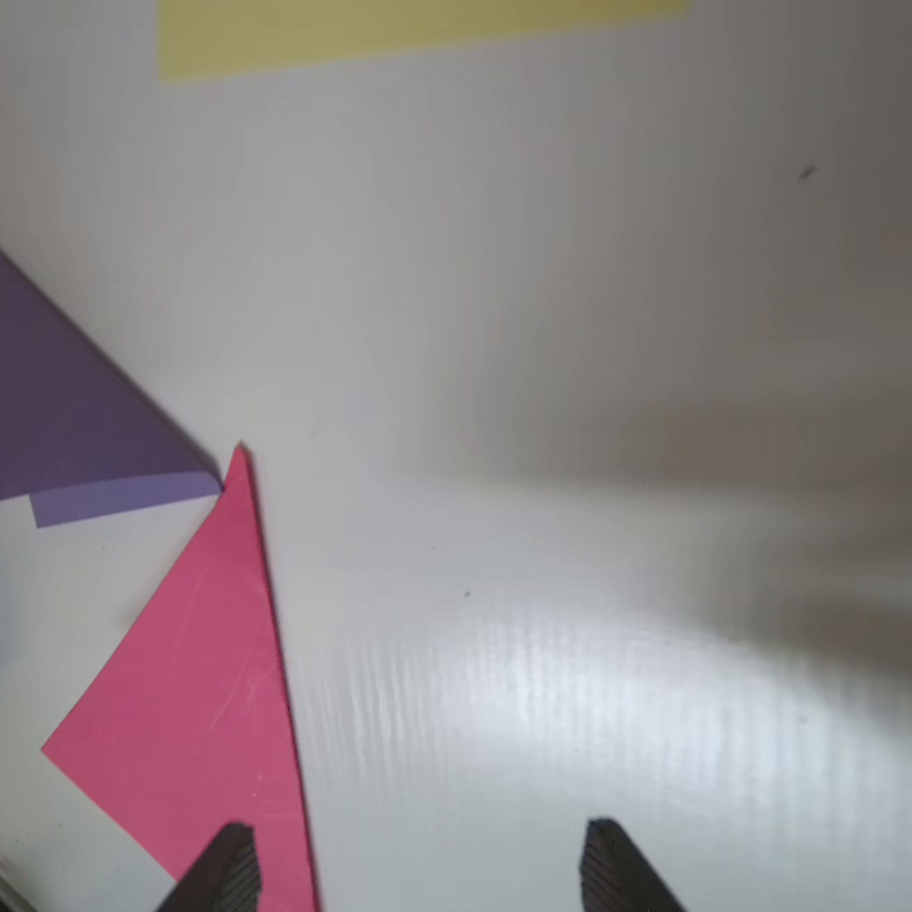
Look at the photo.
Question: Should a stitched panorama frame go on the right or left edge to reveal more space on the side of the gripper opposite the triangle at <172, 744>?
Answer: right

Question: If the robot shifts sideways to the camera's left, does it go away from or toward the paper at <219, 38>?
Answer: toward

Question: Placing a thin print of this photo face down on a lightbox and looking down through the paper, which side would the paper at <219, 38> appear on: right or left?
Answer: right

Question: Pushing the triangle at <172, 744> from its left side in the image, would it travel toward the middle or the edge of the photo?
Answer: the middle

